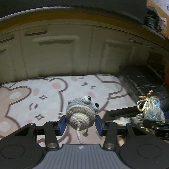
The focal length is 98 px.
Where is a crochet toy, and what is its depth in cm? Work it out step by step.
Pixel: (80, 114)
Edges: (65, 112), (94, 123)
Size in the image = √((94 - 65)² + (123 - 112)²) = 31 px
True size ≈ 4.2 cm
Distance from the camera = focal length × true size / size in the image = 98 × 4.2 / 31 = 13.3 cm
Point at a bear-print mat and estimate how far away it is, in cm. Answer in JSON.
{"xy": [50, 99], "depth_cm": 39.3}
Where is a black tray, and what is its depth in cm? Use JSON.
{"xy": [119, 112], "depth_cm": 32.9}
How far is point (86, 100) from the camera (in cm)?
13.4
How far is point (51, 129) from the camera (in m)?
0.09
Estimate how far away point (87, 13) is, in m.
0.29
